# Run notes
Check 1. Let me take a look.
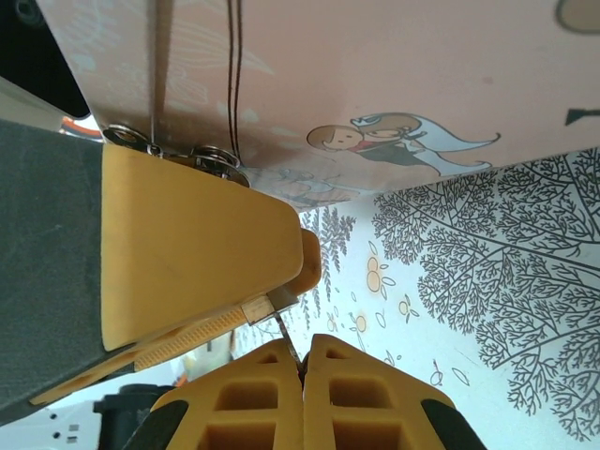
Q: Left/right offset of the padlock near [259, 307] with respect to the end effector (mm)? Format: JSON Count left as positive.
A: {"left_mm": 10}
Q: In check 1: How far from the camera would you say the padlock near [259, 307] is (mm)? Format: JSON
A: {"answer_mm": 80}
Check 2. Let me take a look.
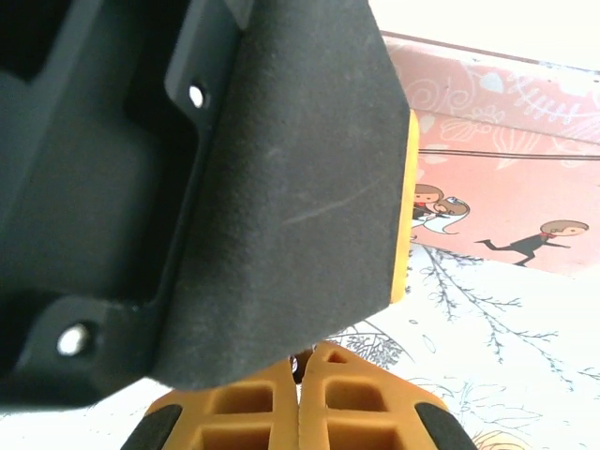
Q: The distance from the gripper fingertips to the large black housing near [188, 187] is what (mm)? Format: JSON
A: {"answer_mm": 68}
